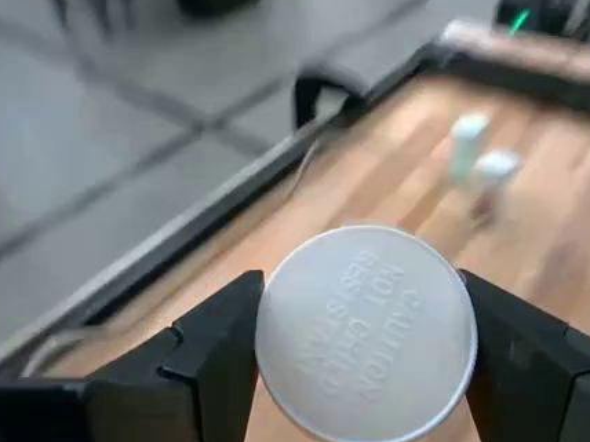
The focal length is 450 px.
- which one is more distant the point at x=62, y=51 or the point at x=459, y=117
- The point at x=62, y=51.
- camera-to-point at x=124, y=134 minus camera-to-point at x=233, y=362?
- 206.0 cm.
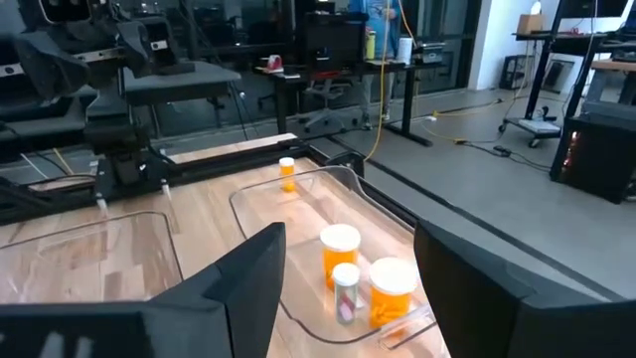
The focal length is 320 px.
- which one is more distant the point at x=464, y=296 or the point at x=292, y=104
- The point at x=292, y=104.
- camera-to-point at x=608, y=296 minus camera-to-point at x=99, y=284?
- 107.3 cm.
